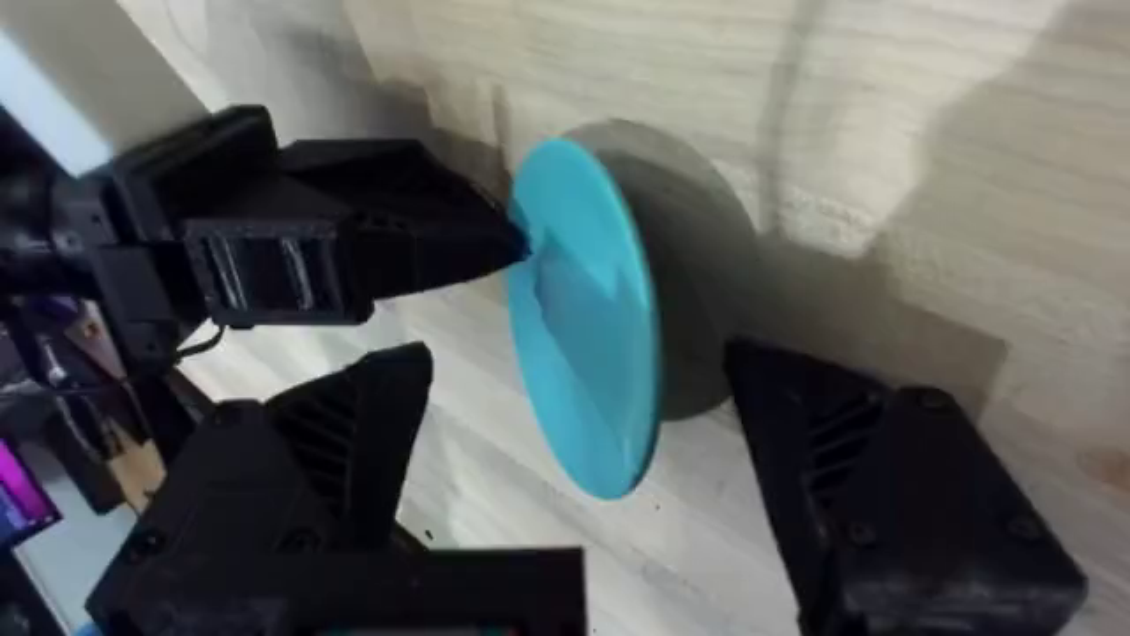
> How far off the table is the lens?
164 mm
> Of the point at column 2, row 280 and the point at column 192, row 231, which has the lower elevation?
the point at column 192, row 231
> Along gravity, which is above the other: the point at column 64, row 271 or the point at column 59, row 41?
the point at column 64, row 271
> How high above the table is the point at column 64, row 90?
104 mm
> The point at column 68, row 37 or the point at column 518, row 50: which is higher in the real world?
the point at column 68, row 37
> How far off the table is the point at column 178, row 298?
105 mm
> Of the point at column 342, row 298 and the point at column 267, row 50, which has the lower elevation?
the point at column 267, row 50
